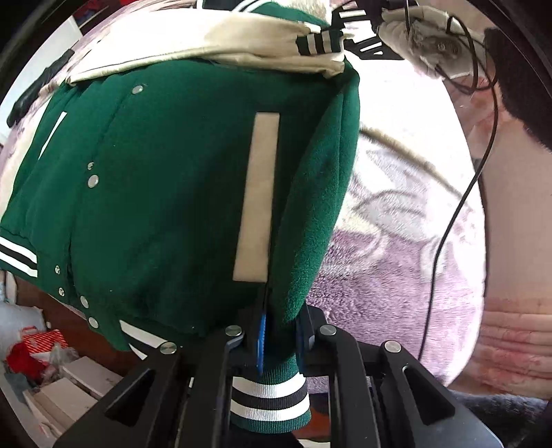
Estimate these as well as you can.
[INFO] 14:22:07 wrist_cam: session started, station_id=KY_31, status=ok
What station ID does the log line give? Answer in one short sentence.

The station ID is KY_31.

What's the distance to the surface at (352, 324) from the camera position?

7.0 in or so.

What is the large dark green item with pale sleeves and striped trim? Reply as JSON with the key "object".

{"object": "jacket"}

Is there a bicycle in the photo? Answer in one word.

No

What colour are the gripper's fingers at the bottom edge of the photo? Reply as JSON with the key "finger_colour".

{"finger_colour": "black"}

Which object has the greater depth, the surface at (384, 233) or the surface at (260, 166)?

Probably the surface at (384, 233).

How far away from the viewer does the green varsity jacket near (165, 193) sit?

It's about 5.6 in away.

Is the surface at (164, 288) nearer to the camera than the fluffy bed blanket near (389, 242), or the other way round?

Should be the surface at (164, 288).

